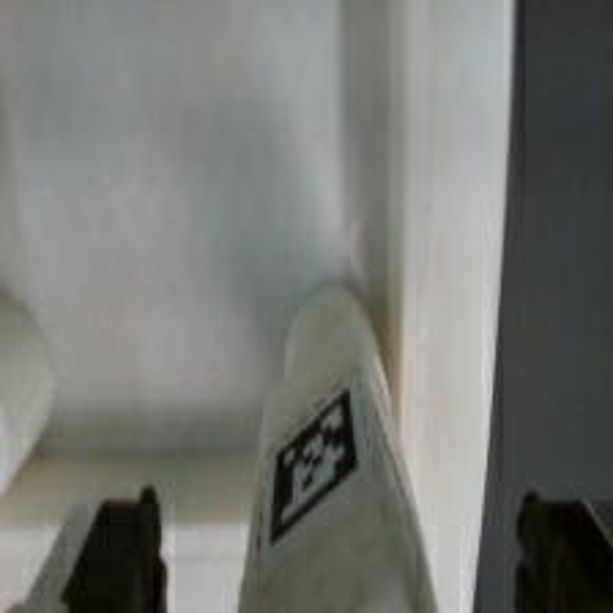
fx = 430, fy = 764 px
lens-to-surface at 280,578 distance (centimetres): 7.9
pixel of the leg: 324,439
